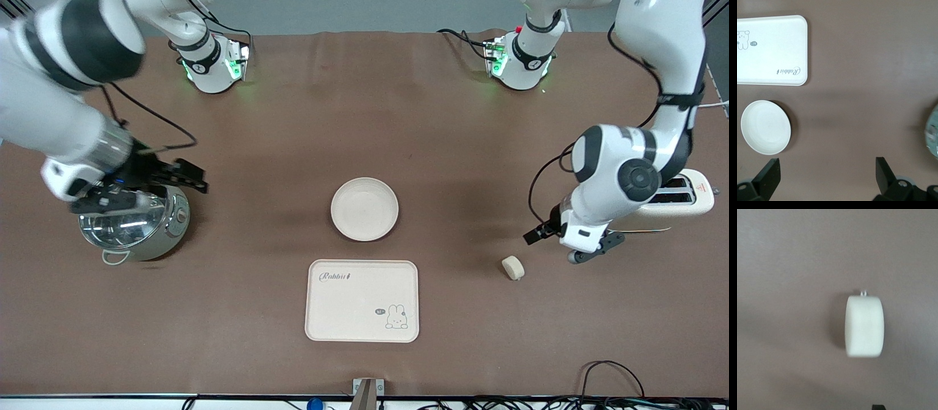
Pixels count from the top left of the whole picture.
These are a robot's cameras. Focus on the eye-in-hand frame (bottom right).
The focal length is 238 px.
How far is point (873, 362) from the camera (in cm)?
27.3
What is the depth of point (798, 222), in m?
0.247
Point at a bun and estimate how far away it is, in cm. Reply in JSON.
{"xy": [865, 326], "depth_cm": 23.3}
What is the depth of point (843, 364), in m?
0.273
